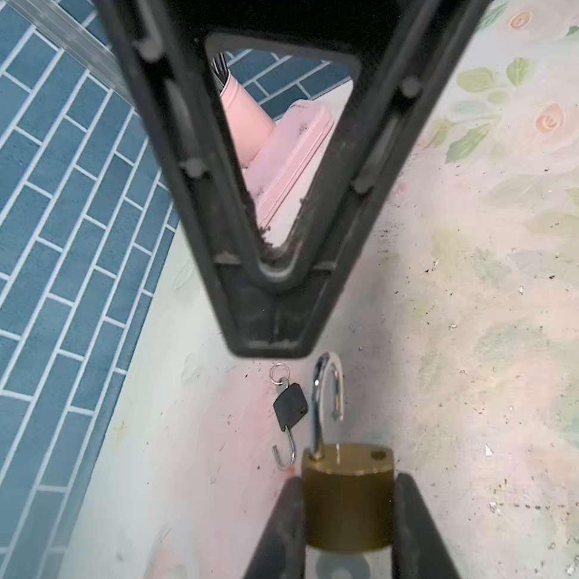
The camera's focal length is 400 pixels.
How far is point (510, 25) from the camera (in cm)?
44.8
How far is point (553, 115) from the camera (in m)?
0.365
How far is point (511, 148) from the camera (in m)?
0.374
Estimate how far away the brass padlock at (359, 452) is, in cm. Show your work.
Actual size ≈ 2.0 cm
Endpoints: (304, 451), (392, 453)
Size in pixels = √((392 − 304)² + (453 − 451)²) = 88 px
Depth = focal length × actual size / size in pixels = 400 × 2.0 / 88 = 9.1 cm
